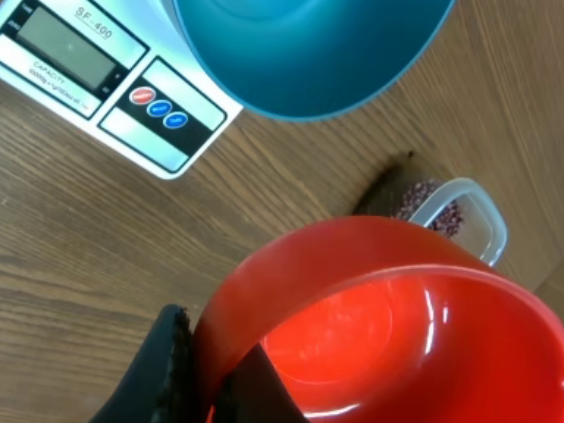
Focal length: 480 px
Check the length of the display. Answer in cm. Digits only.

5.0

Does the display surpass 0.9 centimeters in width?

yes

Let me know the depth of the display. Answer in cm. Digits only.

24.3

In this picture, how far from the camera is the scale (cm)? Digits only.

25.2

